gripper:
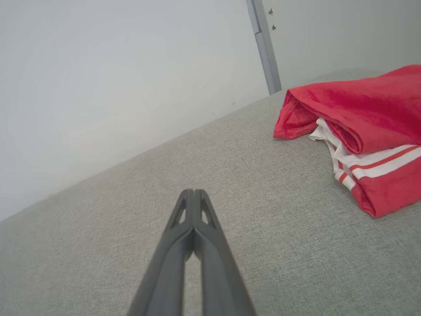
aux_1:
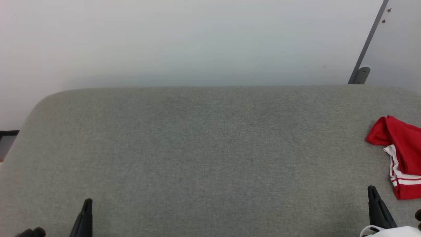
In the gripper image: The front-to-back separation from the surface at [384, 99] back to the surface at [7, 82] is 10.3 in.
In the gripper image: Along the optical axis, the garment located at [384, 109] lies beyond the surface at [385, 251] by 2.5 in.
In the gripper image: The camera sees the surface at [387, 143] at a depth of 8.5 in.
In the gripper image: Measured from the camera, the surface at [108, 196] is 13.9 in away.
